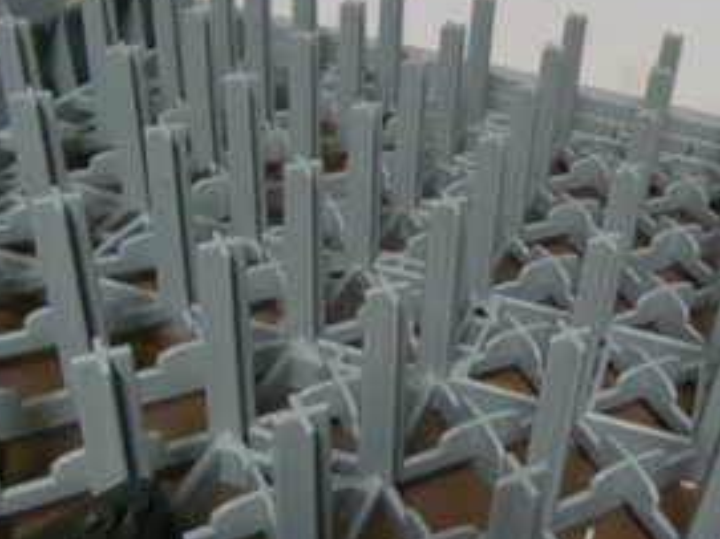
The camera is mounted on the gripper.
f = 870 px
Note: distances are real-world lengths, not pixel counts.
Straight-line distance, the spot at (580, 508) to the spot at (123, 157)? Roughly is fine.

About 242 millimetres.

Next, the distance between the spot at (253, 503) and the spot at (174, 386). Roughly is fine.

About 64 millimetres.

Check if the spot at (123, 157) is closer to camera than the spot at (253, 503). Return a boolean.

False

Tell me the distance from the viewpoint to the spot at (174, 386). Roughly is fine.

About 327 millimetres.

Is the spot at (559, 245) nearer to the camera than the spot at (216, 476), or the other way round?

The spot at (216, 476).

